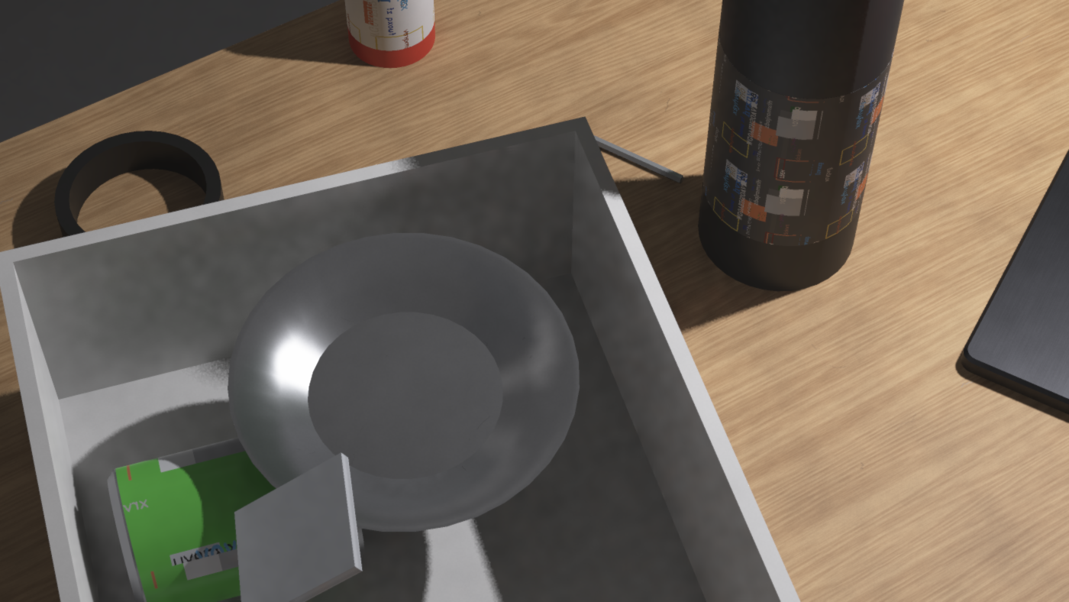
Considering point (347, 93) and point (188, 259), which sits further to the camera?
point (347, 93)

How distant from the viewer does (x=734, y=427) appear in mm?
1045

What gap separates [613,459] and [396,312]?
0.140m

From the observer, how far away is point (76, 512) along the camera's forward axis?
0.969 meters

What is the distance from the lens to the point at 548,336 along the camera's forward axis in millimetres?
962

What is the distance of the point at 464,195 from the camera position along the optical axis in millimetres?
1022

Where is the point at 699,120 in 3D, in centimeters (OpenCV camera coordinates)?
(9.7, -10.6, 117.6)

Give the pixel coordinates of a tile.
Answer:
(299, 536)

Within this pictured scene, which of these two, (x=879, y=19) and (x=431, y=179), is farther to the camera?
(x=431, y=179)

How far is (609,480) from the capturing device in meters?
1.022

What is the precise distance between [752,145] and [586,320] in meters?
0.139

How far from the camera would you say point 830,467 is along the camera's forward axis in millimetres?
1031

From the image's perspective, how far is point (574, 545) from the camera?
999 millimetres

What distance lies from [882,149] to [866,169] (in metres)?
0.115

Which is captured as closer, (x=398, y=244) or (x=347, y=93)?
(x=398, y=244)

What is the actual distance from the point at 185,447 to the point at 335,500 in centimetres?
17.7

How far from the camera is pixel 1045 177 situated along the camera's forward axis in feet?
3.773

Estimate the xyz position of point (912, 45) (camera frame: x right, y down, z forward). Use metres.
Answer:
(0.230, -0.155, 1.213)
